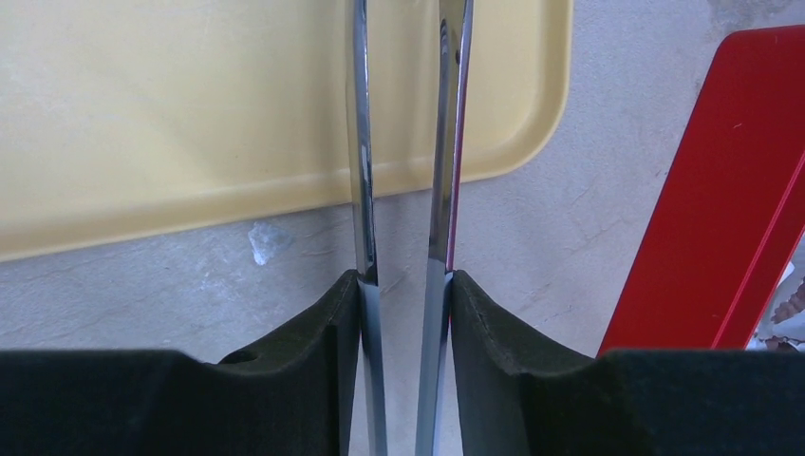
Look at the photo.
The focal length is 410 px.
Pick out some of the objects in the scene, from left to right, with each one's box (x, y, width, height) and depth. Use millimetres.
- cream plastic tray: [0, 0, 572, 259], 133 mm
- red box: [599, 26, 206, 328], 189 mm

